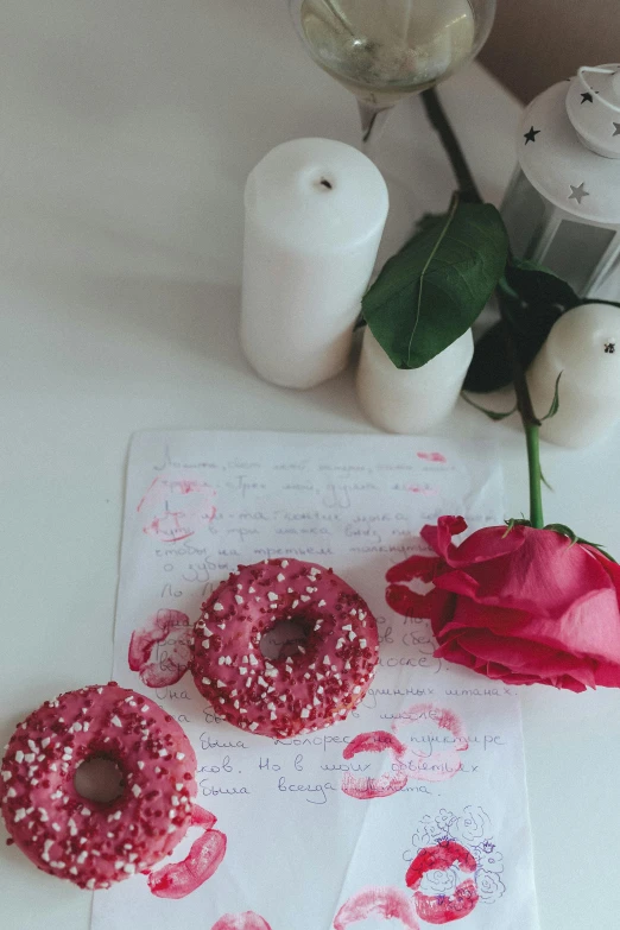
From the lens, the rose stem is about 698 millimeters away.
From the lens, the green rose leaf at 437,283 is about 645 millimeters away.
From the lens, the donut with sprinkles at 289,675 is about 635 millimeters away.
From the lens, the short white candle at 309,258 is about 632 millimeters away.
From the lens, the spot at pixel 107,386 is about 716 millimeters away.
